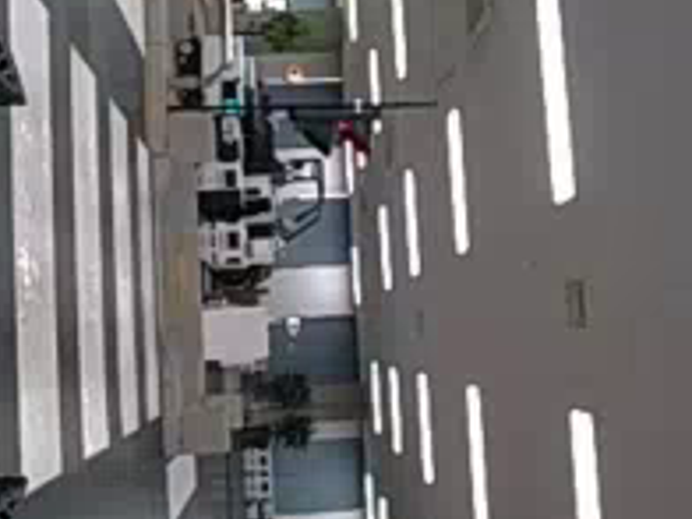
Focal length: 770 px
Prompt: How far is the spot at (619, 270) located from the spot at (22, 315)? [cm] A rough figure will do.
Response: Best guess: 273 cm.

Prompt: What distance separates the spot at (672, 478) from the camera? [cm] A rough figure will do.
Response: Estimated at 329 cm.

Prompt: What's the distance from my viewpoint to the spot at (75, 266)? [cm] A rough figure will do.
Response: The spot at (75, 266) sits about 394 cm away.

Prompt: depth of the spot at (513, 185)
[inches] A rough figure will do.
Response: I'd estimate 210 in.

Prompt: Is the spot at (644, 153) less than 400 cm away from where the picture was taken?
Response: yes

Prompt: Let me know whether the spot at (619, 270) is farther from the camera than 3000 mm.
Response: yes

